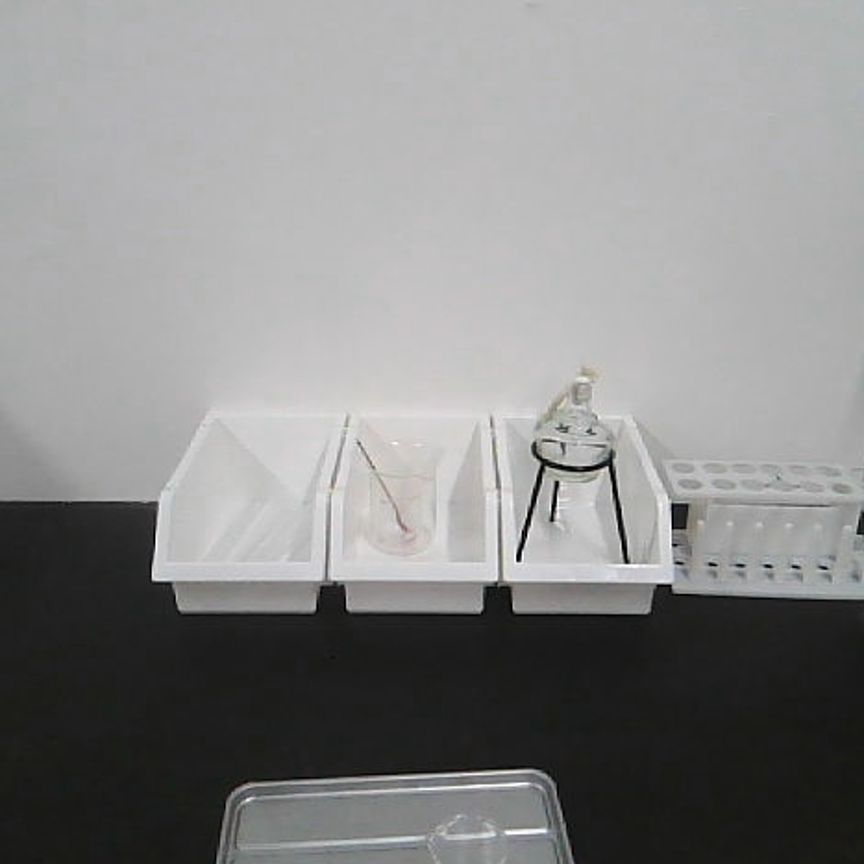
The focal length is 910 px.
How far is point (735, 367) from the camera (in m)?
0.98
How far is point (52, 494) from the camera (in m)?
1.05
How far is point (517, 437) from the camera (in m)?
1.00
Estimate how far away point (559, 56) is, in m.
0.86
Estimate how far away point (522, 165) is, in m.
0.90
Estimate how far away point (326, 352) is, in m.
0.98
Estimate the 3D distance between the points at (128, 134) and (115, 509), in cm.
42.0
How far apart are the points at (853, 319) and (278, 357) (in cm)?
61.5
